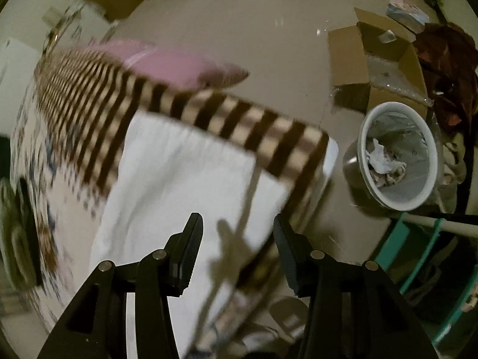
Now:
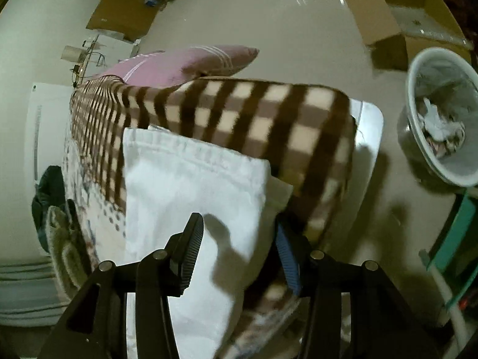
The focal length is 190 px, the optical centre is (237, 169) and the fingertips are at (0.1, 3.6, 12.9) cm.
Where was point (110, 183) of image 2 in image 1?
[95, 166]
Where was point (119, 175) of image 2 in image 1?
[110, 160]
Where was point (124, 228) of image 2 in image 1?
[101, 216]
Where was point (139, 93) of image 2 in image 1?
[160, 89]
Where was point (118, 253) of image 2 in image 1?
[87, 241]
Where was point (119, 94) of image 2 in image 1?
[131, 80]
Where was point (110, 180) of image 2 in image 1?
[95, 163]
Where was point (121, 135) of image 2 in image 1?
[123, 120]
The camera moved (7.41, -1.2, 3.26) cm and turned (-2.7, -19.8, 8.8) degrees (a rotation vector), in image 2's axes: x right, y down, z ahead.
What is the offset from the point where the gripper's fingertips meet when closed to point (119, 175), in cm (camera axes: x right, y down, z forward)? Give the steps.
Match in image 1: (110, 160)
Lens distortion: significant, but it mostly cancels in the depth
Corrected for the turn = (110, 160) rotated by (2.7, 19.8, -8.8) degrees = (189, 165)
Disparity in x = 189 - 119 = 70 px
Pixels from centre = 189 - 237 = -48 px
Depth = (focal length * move right - pixels from centre * move ahead) / disparity = (190 * 7.41 - (-48) * 3.26) / 70 = (1407.9 - (-156.48)) / 70 = 1564.38 / 70 = 22.3 cm
Right of the camera ≈ -16.2 cm
Down from the camera ≈ 0.9 cm
Offset = (right, down, depth) - fingertips = (-16.2, 0.9, 22.3) - (0.1, 3.6, 12.9) = (-16.3, -2.7, 9.4) cm
Between the fingers? no
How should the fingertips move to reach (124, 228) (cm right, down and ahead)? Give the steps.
Match in image 1: (101, 216)
Lens distortion: significant, but it mostly cancels in the depth
Corrected for the turn = (101, 216) rotated by (2.7, 19.8, -8.8) degrees = (190, 213)
Disparity in x = 190 - 124 = 66 px
Pixels from centre = 190 - 237 = -47 px
Depth = (focal length * move right - pixels from centre * move ahead) / disparity = (190 * 7.41 - (-47) * 3.26) / 66 = (1407.9 - (-153.22)) / 66 = 1561.12 / 66 = 23.7 cm
Right of the camera ≈ -17.0 cm
Down from the camera ≈ 8.9 cm
Offset = (right, down, depth) - fingertips = (-17.0, 8.9, 23.7) - (0.1, 3.6, 12.9) = (-17.1, 5.3, 10.8) cm
Between the fingers? no
